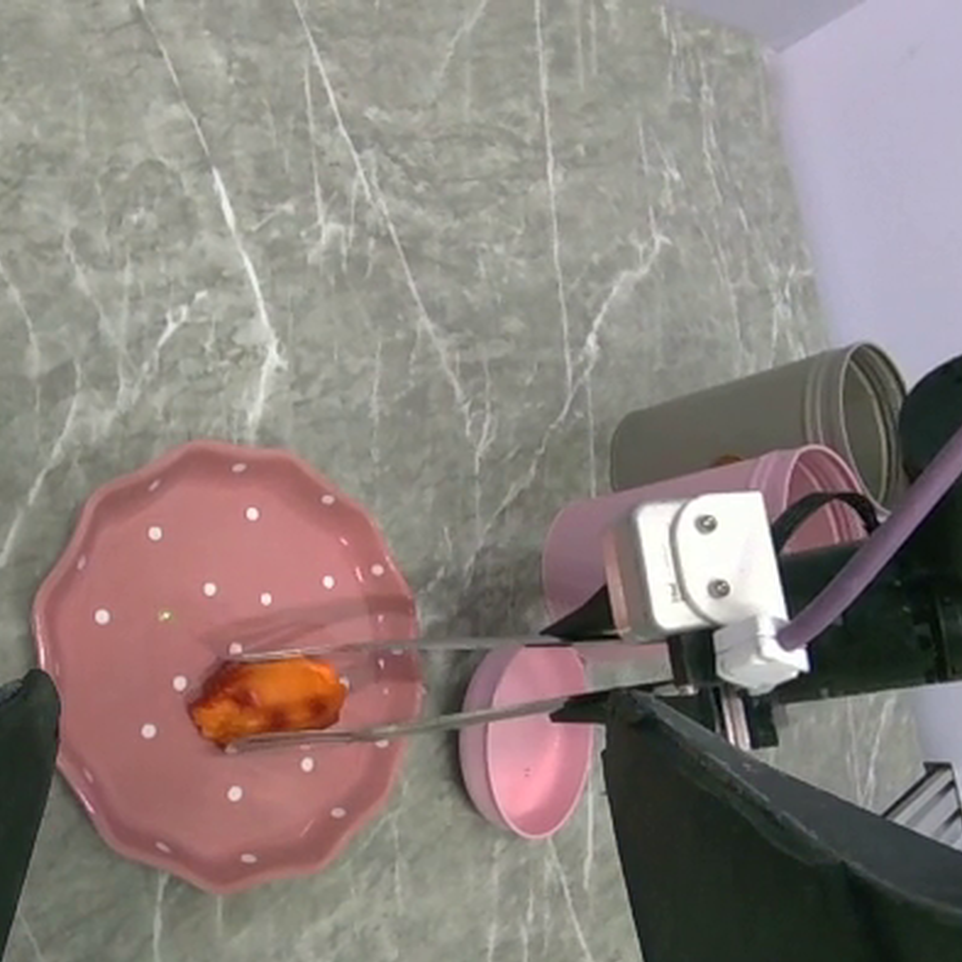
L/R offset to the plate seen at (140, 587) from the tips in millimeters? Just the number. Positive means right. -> -92
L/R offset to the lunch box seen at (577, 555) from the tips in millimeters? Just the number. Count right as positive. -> 128
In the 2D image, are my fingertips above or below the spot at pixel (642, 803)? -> above
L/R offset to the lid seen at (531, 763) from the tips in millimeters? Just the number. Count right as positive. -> 99
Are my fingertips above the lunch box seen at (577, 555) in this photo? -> no
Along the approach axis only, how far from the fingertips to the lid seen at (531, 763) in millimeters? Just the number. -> 196
